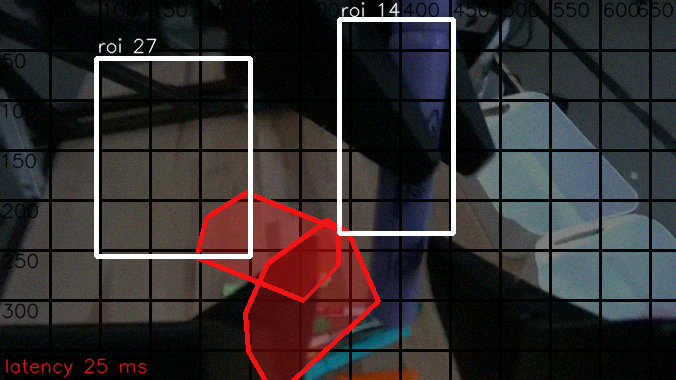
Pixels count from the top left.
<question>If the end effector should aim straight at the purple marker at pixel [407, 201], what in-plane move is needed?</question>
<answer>right 0.8 centimeters / up 1.8 centimeters</answer>
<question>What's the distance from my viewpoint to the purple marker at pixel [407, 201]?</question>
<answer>about 9.9 centimeters</answer>
